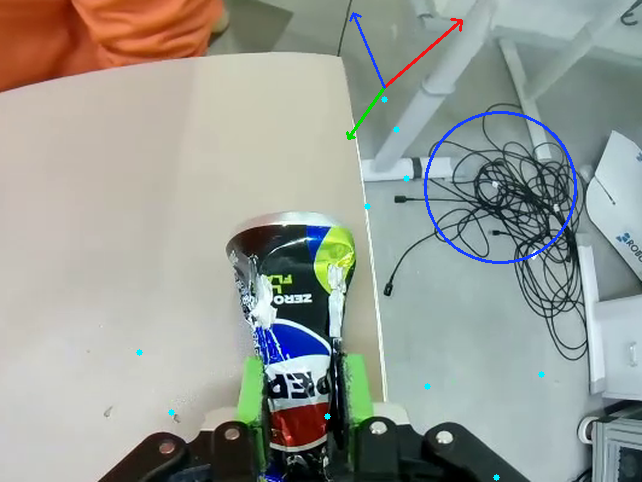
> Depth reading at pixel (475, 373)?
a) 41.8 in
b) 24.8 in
a)
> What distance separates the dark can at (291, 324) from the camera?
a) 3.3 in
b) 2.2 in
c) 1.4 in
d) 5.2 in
d)
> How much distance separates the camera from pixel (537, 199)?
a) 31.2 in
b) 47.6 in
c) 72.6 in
b)
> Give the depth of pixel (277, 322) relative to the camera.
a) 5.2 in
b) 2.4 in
a)
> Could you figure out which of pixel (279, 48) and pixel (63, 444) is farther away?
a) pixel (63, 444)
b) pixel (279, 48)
b)
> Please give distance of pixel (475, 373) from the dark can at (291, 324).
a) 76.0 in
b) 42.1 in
b)
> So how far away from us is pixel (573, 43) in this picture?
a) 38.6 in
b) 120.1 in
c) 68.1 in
a)
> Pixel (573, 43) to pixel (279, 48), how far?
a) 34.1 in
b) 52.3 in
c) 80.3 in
a)
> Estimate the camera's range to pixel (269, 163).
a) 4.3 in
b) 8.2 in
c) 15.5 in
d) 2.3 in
b)
